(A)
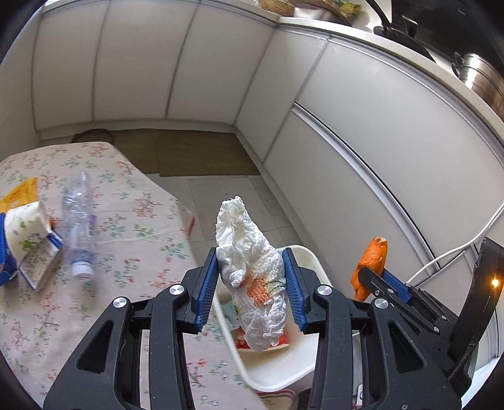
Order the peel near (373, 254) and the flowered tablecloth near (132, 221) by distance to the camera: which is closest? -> peel
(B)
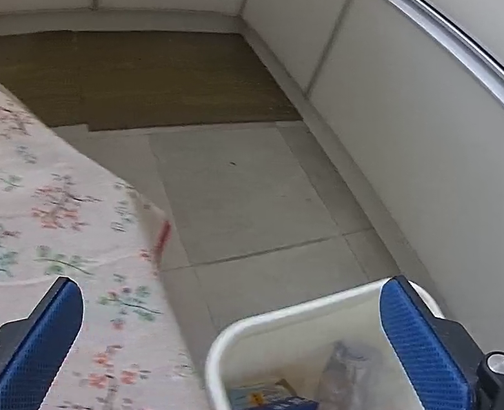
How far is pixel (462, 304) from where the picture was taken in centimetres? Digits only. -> 53.7
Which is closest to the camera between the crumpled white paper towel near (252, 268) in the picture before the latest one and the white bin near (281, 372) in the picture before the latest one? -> crumpled white paper towel
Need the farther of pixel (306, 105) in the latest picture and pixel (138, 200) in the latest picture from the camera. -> pixel (306, 105) in the latest picture
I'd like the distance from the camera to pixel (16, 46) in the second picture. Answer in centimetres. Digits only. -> 78.7
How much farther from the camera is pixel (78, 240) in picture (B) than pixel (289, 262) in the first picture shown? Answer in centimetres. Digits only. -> 17.4
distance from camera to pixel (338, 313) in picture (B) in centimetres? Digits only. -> 32.3
